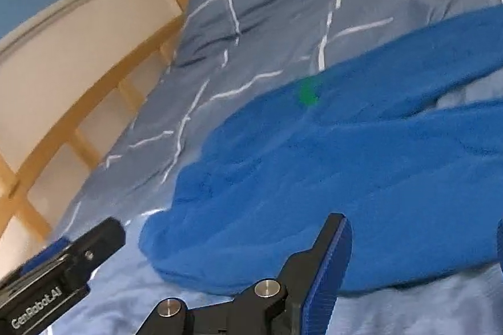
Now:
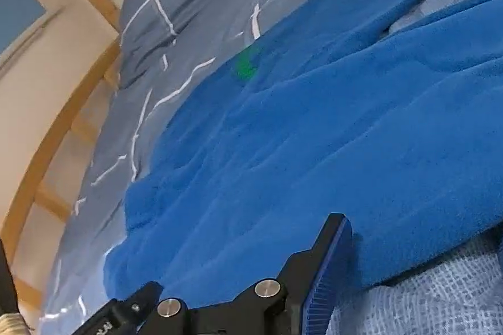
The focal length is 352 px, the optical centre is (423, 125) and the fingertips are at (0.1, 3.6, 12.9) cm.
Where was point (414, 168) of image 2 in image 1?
[430, 219]
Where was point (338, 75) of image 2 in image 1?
[388, 133]
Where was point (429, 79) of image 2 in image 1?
[455, 155]
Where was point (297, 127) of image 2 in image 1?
[349, 165]
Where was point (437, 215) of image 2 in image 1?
[440, 253]
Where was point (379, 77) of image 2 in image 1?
[419, 144]
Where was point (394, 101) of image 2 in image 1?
[426, 166]
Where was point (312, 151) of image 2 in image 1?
[358, 187]
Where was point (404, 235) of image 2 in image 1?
[413, 259]
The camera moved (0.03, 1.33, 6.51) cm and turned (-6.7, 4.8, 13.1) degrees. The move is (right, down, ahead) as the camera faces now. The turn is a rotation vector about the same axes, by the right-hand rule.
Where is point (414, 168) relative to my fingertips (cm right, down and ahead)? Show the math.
In image 1: (430, 219)
Lens distortion: small
Corrected for the turn = (430, 219) rotated by (6.7, -4.8, -13.1) degrees = (417, 176)
Disparity in y = 176 - 168 = 8 px, too small to triangulate
Depth by eye ≈ 14.1 cm
Right of the camera = (x - centre x) · depth / focal length = (414 - 423) · 14.1 / 352 = -0.4 cm
Down from the camera = (y - centre y) · depth / focal length = (168 - 125) · 14.1 / 352 = 1.7 cm
From the fingertips = (right, down, depth) - fingertips = (-0.4, 1.7, 14.1) - (0.1, 3.6, 12.9) = (-0.5, -1.9, 1.2) cm
Would the fingertips close on that exact spot? no
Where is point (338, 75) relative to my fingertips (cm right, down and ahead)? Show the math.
In image 1: (388, 133)
Lens distortion: small
Corrected for the turn = (388, 133) rotated by (6.7, -4.8, -13.1) degrees = (356, 103)
Disparity in y = 103 - 75 = 28 px
Pixels from centre = 103 - 125 = -22 px
Depth = (focal length · move down - pixels from centre · move ahead) / disparity = (352 · 1.33 - (-22) · 6.51) / 28 = (468.16 - (-143.22)) / 28 = 611.38 / 28 = 21.8 cm
Right of the camera ≈ -5.4 cm
Down from the camera ≈ -3.2 cm
From the fingertips = (right, down, depth) - fingertips = (-5.4, -3.2, 21.8) - (0.1, 3.6, 12.9) = (-5.5, -6.8, 8.9) cm
Would the fingertips close on that exact spot? no
